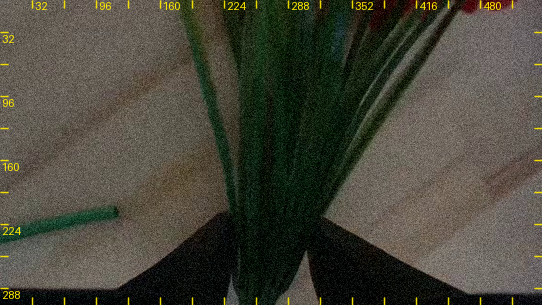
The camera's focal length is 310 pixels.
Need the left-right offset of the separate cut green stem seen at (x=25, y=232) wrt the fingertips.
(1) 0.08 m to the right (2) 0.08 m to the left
(2)
